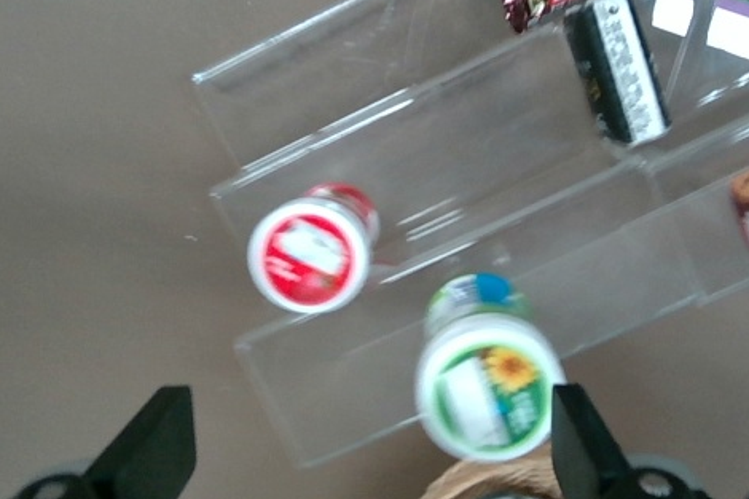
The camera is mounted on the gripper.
To line up with the red-lidded bottle seen at (313, 252), the gripper must shift left.
